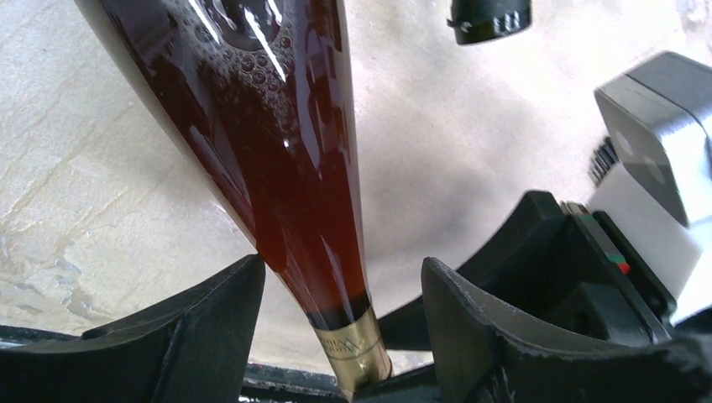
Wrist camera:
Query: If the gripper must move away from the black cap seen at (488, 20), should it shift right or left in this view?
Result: left
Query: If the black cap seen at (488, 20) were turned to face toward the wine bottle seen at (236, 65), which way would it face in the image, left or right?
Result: left
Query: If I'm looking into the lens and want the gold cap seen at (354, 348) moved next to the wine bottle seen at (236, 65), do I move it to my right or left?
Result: right
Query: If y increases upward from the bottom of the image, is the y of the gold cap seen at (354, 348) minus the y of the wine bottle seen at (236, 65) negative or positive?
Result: negative
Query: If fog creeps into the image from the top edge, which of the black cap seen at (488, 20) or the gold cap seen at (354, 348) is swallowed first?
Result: the black cap
